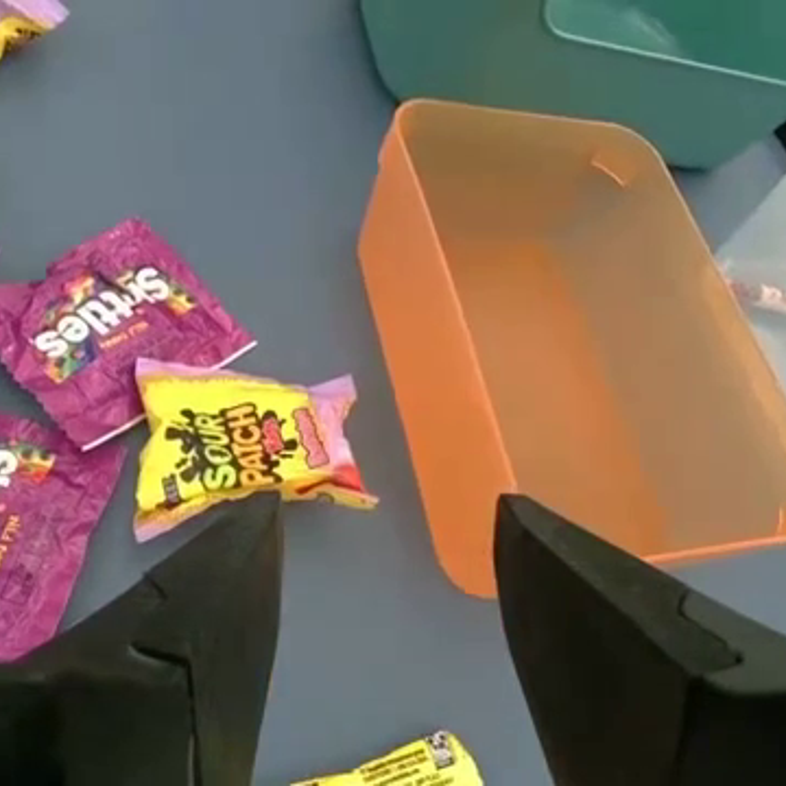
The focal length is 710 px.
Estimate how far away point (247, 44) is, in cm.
35.9
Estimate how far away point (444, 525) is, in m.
0.247
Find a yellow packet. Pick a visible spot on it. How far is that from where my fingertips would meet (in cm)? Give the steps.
Where the fingertips would meet: at (398, 517), depth ≈ 10.9 cm
Yellow packet: at (245, 446), depth ≈ 22.9 cm
Forward = object depth − fingertip depth = 22.9 − 10.9 = 12.0 cm
Right of the fingertips ≈ -3.8 cm
Down from the fingertips ≈ -0.2 cm
Straight-line distance = √(forward² + right² + down²) = √(12.0² + (-3.8)² + (-0.2)²) = 12.6 cm
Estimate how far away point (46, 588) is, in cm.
20.8
